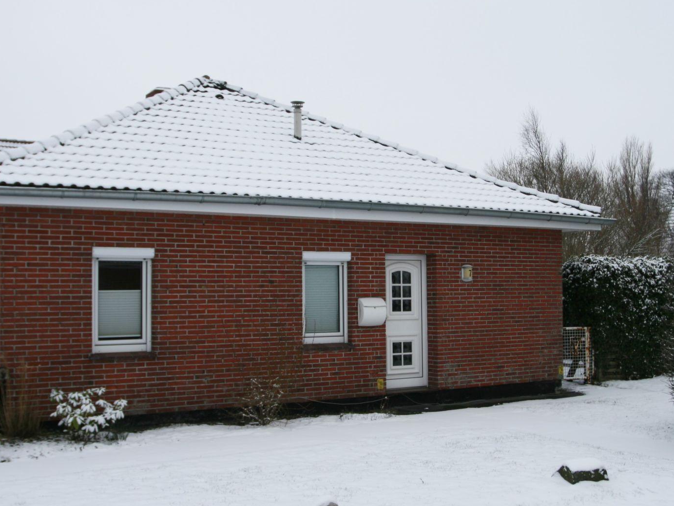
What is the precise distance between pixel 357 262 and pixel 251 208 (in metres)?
1.97

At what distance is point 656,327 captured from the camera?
15.3 metres

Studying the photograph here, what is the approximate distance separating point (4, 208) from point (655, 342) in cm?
1193

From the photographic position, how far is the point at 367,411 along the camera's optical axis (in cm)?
1171

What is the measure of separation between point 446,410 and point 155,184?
5.42 metres

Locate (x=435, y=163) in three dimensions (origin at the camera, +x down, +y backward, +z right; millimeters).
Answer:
(-1610, -14272, 1785)

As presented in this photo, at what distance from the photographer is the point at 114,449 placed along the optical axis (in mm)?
9026

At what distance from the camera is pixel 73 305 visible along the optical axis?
992 centimetres

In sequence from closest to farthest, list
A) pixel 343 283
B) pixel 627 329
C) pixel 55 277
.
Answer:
1. pixel 55 277
2. pixel 343 283
3. pixel 627 329

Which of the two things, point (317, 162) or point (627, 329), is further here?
point (627, 329)

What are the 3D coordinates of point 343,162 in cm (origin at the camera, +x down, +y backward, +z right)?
(-147, -1294, 11)

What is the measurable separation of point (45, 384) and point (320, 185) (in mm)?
4582

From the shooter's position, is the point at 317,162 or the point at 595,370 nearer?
the point at 317,162

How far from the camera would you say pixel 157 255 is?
1041 cm

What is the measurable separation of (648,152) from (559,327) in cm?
3050

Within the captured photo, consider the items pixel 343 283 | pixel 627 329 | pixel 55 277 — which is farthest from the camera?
pixel 627 329

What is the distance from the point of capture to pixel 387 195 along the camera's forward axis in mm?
11984

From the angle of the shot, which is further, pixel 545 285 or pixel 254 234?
pixel 545 285

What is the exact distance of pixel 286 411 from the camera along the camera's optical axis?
11.1 m

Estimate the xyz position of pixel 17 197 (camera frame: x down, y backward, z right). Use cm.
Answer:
(-65, -943, -370)

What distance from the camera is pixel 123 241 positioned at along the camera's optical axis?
10.2m

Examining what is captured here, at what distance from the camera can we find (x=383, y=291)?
12.0 meters

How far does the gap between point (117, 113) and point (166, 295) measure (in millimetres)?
3400
